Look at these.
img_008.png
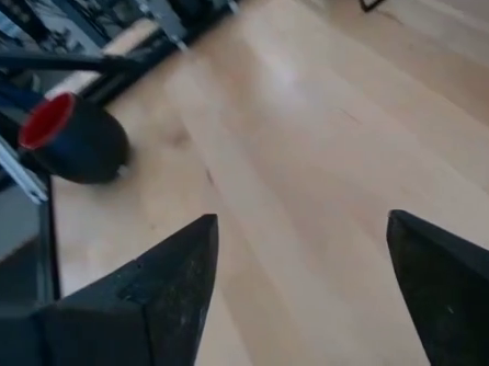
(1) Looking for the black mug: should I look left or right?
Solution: left
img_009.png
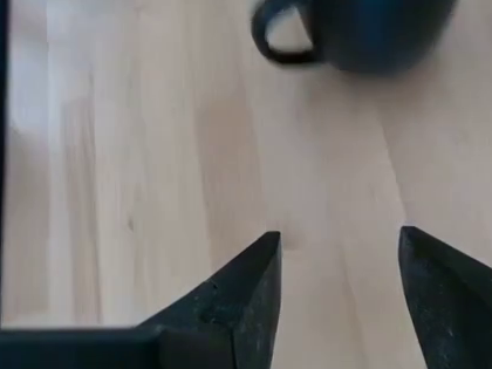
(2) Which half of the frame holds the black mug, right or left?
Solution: right
